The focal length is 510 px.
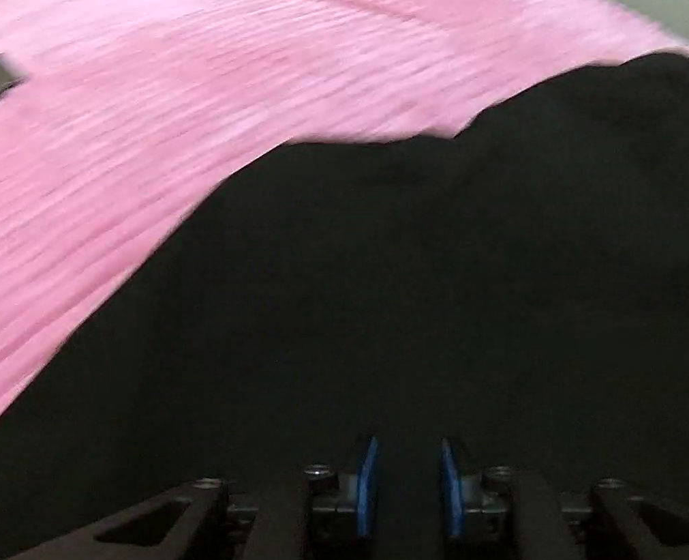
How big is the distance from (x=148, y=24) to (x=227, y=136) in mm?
253

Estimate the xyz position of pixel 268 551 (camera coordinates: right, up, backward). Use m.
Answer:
(-0.012, -0.039, -0.067)

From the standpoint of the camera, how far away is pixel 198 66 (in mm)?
313

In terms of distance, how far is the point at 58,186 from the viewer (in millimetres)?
233

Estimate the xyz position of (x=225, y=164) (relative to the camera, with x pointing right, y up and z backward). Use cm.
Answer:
(-5.7, 5.5, -23.1)

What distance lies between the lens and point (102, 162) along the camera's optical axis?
242 millimetres

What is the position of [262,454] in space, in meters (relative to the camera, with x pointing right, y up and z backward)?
(-0.025, -0.050, -0.141)

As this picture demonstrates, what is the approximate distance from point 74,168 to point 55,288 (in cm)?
9.1

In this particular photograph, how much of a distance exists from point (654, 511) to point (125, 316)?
0.17 meters

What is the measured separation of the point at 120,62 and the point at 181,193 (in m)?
0.21

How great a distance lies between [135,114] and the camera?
27.4cm

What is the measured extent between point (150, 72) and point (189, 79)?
0.04 m

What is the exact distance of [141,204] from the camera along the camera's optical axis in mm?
214

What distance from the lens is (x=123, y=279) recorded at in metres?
0.18

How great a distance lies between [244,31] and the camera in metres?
0.35

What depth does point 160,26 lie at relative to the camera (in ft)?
1.27

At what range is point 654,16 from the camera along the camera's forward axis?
3.697ft
